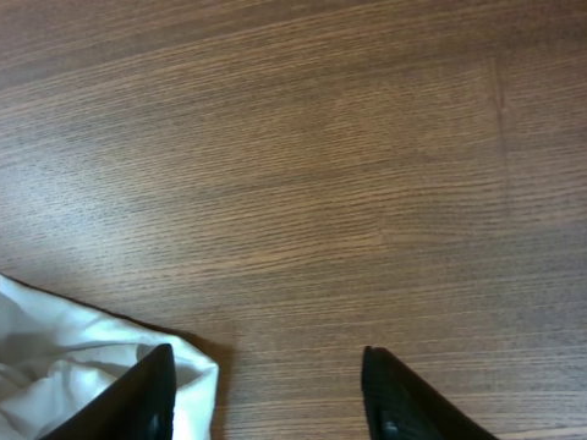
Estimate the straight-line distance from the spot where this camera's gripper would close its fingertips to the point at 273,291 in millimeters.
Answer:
156

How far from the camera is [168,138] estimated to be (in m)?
0.253

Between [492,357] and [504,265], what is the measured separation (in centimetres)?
5.5

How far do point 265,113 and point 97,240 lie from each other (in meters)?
0.140

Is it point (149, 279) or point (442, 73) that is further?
point (149, 279)

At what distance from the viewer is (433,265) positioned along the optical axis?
241 millimetres

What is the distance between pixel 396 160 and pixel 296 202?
65 mm

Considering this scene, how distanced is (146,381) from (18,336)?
0.260 metres

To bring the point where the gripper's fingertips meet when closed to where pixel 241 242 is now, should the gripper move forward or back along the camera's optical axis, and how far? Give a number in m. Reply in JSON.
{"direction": "forward", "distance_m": 0.156}

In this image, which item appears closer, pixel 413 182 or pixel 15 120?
pixel 413 182

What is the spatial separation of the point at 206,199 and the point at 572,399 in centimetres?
24.9

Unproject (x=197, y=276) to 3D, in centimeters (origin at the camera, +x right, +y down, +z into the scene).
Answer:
(-6.2, 3.7, 25.4)

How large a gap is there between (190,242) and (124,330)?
0.075 m

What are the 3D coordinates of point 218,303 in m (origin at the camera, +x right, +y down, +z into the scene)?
(-0.048, 0.054, 0.253)

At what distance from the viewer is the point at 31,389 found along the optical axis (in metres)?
0.246

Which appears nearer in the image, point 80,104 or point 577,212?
point 577,212

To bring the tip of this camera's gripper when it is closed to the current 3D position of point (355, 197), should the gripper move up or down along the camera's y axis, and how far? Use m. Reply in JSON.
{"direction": "up", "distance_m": 0.048}

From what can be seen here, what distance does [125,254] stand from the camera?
0.258m

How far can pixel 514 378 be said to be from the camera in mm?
239

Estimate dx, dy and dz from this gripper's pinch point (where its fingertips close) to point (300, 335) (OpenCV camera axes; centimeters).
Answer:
(0.8, 3.8, 15.5)

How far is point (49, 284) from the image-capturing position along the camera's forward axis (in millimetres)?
263

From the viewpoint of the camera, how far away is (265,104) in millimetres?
246

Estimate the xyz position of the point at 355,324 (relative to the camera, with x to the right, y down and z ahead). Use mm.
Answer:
(38, 64, 246)

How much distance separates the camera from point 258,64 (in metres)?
0.246

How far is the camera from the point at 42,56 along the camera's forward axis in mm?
258
